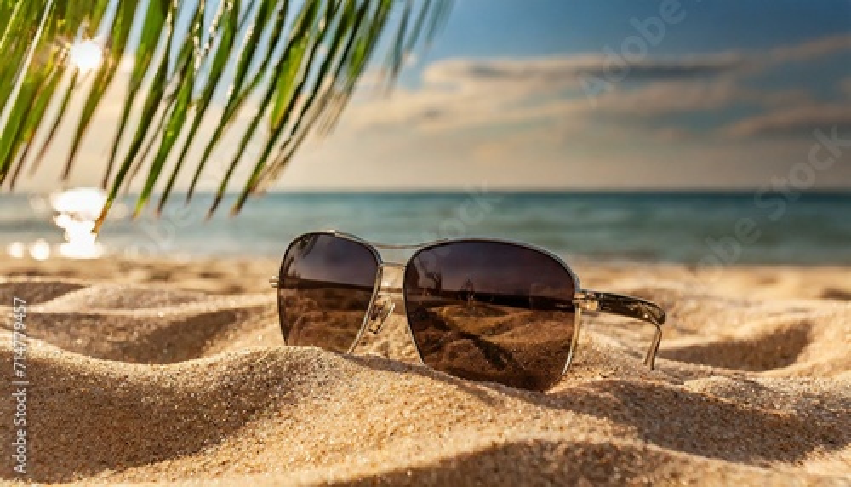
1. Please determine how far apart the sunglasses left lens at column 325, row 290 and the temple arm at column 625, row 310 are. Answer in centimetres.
13.0
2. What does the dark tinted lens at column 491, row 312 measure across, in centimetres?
5.4
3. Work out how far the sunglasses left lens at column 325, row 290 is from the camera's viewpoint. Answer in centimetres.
54.8
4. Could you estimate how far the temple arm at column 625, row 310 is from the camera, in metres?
0.497
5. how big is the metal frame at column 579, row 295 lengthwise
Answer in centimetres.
14.9
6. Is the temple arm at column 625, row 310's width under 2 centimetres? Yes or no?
yes
